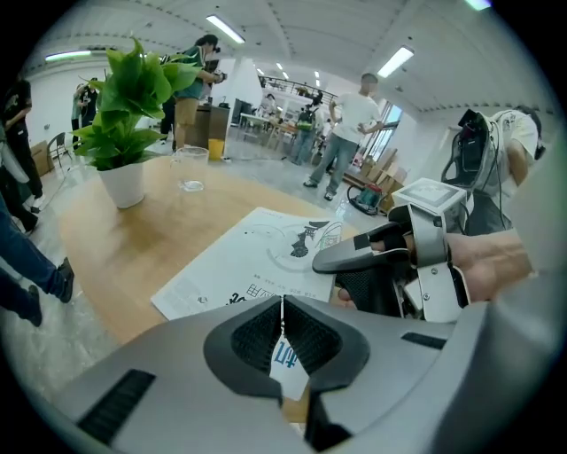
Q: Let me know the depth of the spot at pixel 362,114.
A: 111.8 cm
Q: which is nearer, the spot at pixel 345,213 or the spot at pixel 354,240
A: The spot at pixel 354,240
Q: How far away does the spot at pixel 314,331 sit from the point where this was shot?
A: 6.6 cm
